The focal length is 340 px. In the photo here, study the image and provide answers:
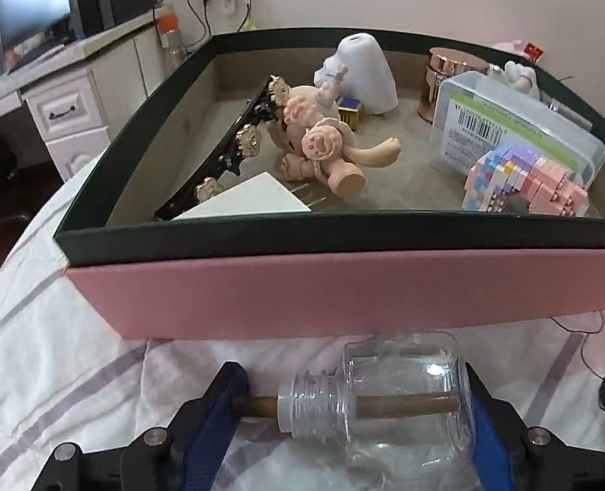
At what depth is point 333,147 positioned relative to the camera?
5.67 inches

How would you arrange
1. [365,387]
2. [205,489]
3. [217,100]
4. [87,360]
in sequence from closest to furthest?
1. [205,489]
2. [365,387]
3. [87,360]
4. [217,100]

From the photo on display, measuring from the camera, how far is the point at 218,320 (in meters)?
0.11

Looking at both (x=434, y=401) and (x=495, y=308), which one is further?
(x=495, y=308)

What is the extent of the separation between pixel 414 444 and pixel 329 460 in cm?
2.8

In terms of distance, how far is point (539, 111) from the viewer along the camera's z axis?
0.402ft

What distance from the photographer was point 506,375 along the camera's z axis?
105 mm

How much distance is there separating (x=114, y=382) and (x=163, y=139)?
0.12 m

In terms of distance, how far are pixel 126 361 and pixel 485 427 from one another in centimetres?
12.7

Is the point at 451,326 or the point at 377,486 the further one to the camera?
the point at 451,326

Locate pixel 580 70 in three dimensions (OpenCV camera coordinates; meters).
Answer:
(1.123, -0.795, 0.936)

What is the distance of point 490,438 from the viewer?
67 millimetres

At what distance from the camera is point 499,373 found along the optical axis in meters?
0.10

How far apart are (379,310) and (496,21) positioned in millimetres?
1366

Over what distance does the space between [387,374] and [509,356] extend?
2.30 inches

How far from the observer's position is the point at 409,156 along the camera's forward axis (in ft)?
0.63

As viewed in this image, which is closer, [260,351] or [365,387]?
[365,387]

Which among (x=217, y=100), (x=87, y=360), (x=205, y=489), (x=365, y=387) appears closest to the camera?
(x=205, y=489)

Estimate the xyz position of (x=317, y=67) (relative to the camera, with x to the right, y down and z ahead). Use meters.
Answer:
(0.009, -0.147, 0.254)

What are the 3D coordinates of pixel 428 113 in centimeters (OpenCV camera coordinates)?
(8.8, -9.8, 22.3)

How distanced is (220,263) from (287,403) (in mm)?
44

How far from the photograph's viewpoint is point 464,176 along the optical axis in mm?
180

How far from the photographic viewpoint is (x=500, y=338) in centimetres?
11.5
